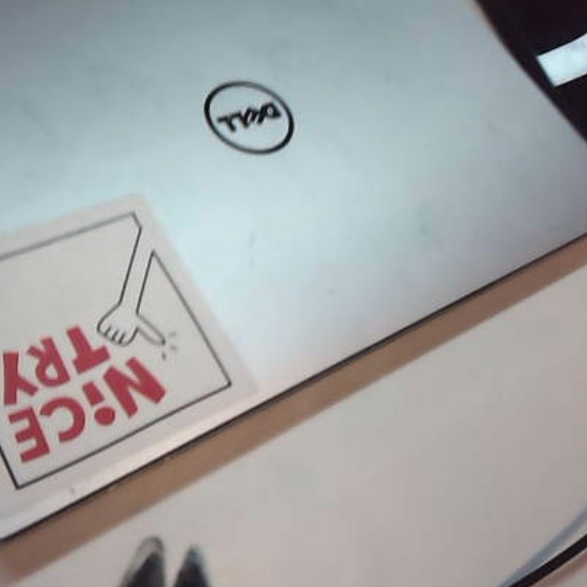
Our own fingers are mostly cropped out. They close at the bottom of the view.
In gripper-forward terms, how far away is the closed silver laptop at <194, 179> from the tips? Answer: 19.4 centimeters
